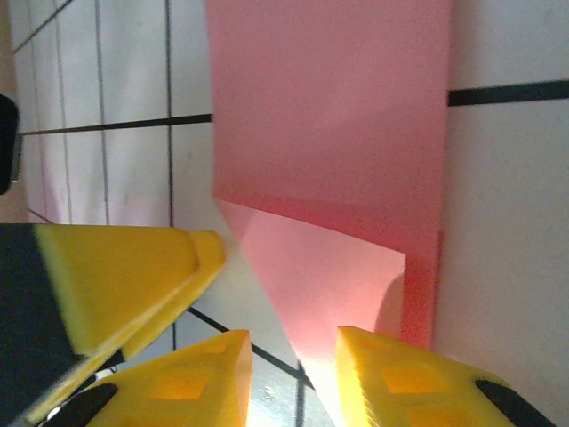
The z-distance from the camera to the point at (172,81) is 18.1 centimetres.
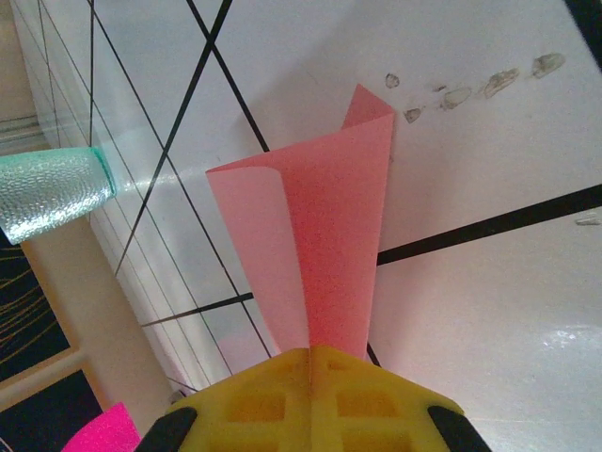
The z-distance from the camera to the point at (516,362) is 9.3 centimetres.
